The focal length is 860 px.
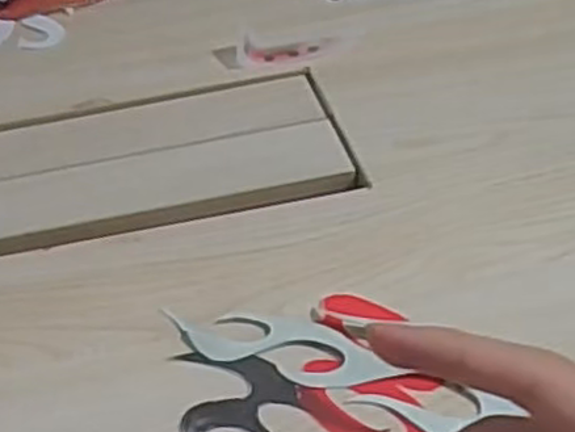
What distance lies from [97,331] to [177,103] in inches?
9.34

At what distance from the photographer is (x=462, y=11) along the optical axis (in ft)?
2.592

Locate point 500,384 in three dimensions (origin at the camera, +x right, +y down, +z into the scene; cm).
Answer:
(6.2, 5.0, 26.2)

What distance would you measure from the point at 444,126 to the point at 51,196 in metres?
0.292

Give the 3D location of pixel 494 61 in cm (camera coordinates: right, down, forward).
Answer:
(16.2, -12.2, 73.4)

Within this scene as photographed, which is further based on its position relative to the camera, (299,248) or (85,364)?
(299,248)

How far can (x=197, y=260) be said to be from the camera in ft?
1.811

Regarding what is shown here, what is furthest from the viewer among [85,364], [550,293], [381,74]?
[381,74]

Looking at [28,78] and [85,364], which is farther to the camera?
[28,78]

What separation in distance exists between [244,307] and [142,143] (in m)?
0.184

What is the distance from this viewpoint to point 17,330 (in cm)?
50.6

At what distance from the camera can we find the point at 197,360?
0.493 meters

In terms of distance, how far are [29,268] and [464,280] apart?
0.273m

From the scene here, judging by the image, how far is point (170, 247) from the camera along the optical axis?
22.04 inches

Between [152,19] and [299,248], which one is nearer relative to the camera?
[299,248]

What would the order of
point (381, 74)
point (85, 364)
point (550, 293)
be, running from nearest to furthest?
point (85, 364), point (550, 293), point (381, 74)

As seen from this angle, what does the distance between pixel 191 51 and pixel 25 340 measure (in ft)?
1.099

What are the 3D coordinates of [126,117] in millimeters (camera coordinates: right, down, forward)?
(-126, -77, 670)

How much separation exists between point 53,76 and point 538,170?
0.388 metres

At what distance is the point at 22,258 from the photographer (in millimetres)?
550

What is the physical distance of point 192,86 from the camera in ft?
2.324

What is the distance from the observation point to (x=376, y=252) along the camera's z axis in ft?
1.832

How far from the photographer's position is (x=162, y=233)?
1.874 ft
